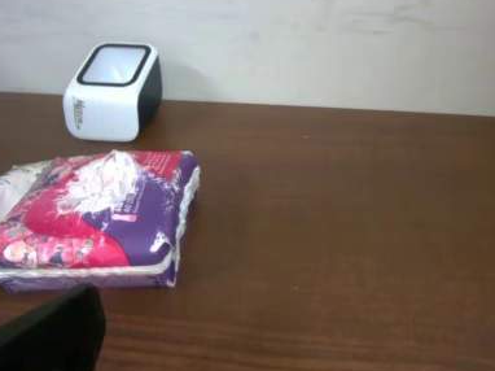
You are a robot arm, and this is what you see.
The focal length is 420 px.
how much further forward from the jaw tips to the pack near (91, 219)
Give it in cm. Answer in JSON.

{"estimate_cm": 17.3}

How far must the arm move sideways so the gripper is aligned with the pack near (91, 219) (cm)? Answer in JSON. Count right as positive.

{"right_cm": -15.2}

